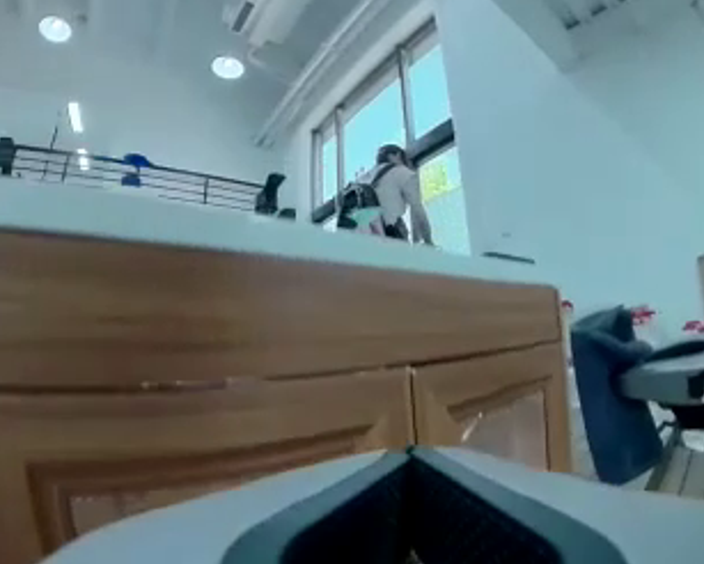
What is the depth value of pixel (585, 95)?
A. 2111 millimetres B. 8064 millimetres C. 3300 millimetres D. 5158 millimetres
A
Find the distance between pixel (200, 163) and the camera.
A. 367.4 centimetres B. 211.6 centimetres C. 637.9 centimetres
C
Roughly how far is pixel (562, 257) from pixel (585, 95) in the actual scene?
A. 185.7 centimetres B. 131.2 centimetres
B
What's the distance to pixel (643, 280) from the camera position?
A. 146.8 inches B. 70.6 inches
B
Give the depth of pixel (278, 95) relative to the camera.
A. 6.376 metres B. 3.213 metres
A
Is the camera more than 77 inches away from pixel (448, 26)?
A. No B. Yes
B
